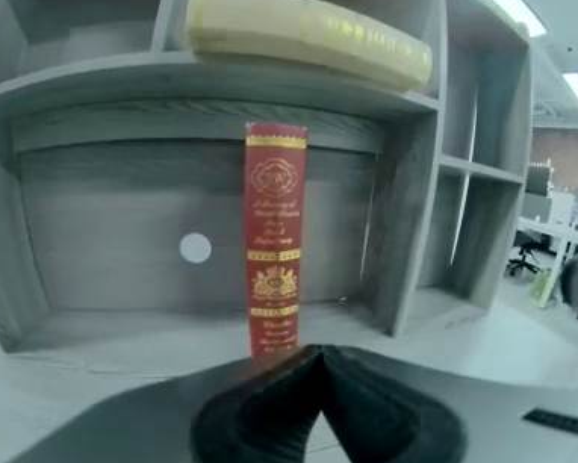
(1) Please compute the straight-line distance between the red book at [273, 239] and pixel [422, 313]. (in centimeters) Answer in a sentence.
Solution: Measured in 3D, the distance from the red book at [273, 239] to pixel [422, 313] is 34.9cm.
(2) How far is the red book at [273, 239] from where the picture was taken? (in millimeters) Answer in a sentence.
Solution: In this image, the depth of the red book at [273, 239] is roughly 193mm.
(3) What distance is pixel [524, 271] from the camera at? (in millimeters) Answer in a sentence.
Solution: From the lens, pixel [524, 271] is about 1815mm away.
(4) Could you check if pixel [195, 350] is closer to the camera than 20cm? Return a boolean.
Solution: false
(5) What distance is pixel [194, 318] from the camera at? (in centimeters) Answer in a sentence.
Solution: The depth of pixel [194, 318] is 35.8cm.
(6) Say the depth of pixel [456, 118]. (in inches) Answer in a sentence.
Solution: Looking through the camera, pixel [456, 118] is about 14.4in away.
